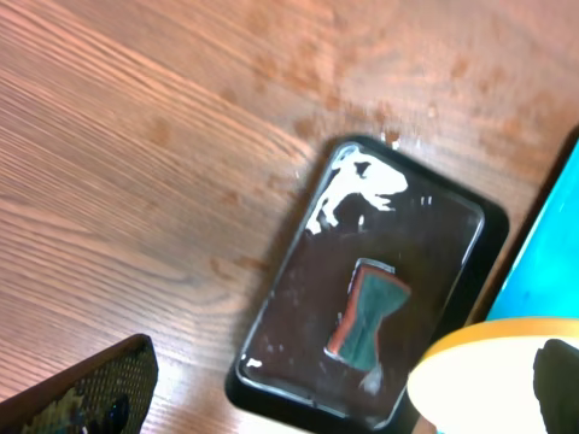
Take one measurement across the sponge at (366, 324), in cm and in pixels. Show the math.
True size ≈ 11.1 cm
Edges: (351, 367), (389, 265)
Size in pixels = √((389 − 351)² + (367 − 265)²) = 109 px
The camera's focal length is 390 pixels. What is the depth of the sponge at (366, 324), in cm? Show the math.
Distance from the camera = focal length × true size / size in pixels = 390 × 11.1 / 109 = 39.7 cm
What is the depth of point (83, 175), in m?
0.34
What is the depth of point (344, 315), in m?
0.39
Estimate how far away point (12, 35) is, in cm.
32.5
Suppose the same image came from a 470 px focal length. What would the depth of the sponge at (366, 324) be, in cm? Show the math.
Distance from the camera = focal length × true size / size in pixels = 470 × 11.1 / 109 = 47.9 cm
